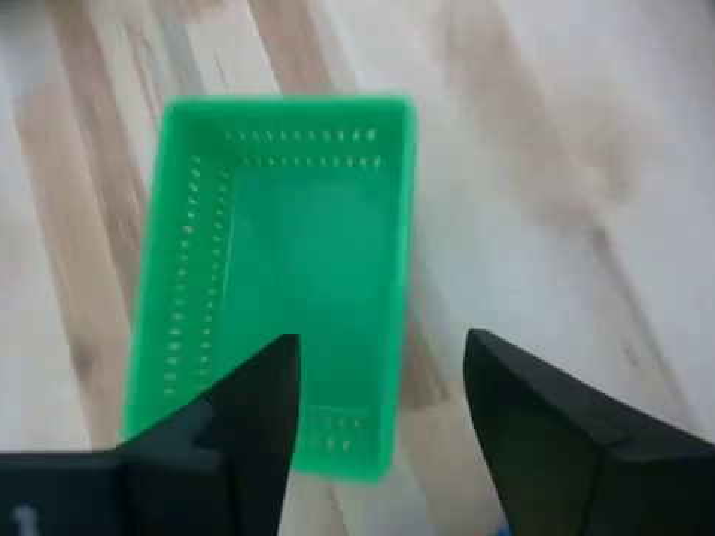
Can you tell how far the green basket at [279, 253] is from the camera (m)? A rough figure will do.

about 0.26 m

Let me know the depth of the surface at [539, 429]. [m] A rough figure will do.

about 0.07 m

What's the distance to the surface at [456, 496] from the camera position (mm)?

about 233 mm

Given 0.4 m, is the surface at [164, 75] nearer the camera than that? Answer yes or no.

yes

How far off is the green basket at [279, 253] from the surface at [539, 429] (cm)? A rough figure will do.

about 20 cm

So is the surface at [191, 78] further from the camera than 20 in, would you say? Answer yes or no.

no

